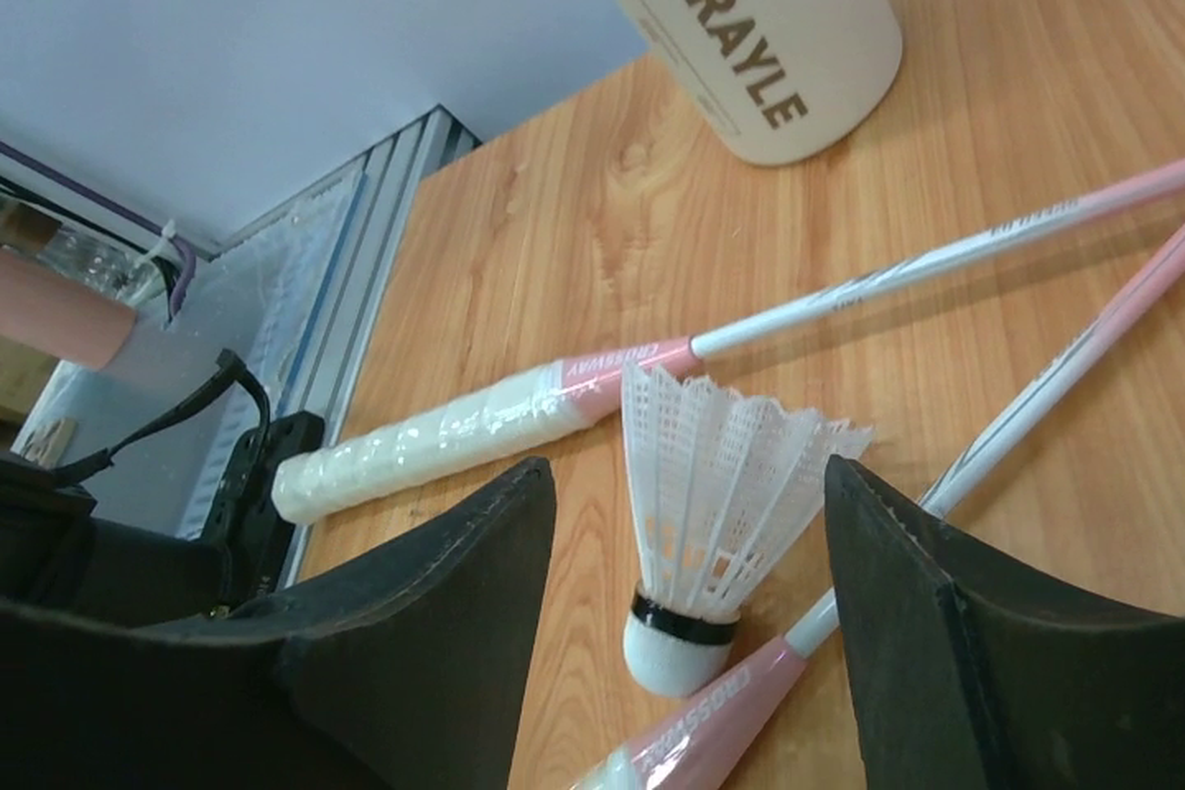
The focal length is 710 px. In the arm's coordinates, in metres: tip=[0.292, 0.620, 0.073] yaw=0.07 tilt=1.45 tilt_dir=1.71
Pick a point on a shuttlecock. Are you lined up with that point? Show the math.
Shuttlecock: at (724, 453)
Going straight down, the gripper lands at: (704, 504)
Offset right in the picture ≈ 0.007 m
Offset up in the picture ≈ 0.011 m
Picture right, in the arm's axes = (cos(yaw), sin(yaw)) = (cos(0.07), sin(0.07)) = (0.998, 0.070)
Picture up, in the arm's axes = (-sin(yaw), cos(yaw)) = (-0.070, 0.998)
Move = offset right × picture right + offset up × picture up = 0.007 × (0.998, 0.070) + 0.011 × (-0.070, 0.998) = (0.006, 0.011) m
Goal = tip + move = (0.292, 0.620) + (0.006, 0.011) = (0.298, 0.631) m
Length of the move = √(0.006² + 0.011²) = 0.013 m
Lined up (within 0.02 m)? 0.013 < 0.02, so yes
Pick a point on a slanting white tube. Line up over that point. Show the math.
Slanting white tube: at (515, 415)
Going straight down, the gripper lands at: (704, 504)
Offset right in the picture ≈ -0.079 m
Offset up in the picture ≈ 0.054 m
Picture right, in the arm's axes = (cos(yaw), sin(yaw)) = (cos(0.07), sin(0.07)) = (0.998, 0.070)
Picture up, in the arm's axes = (-sin(yaw), cos(yaw)) = (-0.070, 0.998)
Move = offset right × picture right + offset up × picture up = -0.079 × (0.998, 0.070) + 0.054 × (-0.070, 0.998) = (-0.083, 0.048) m
Goal = tip + move = (0.292, 0.620) + (-0.083, 0.048) = (0.209, 0.668) m
Length of the move = √((-0.083)² + 0.048²) = 0.096 m
Lined up before the move (within 0.02 m)? 0.096 ≥ 0.02, so no
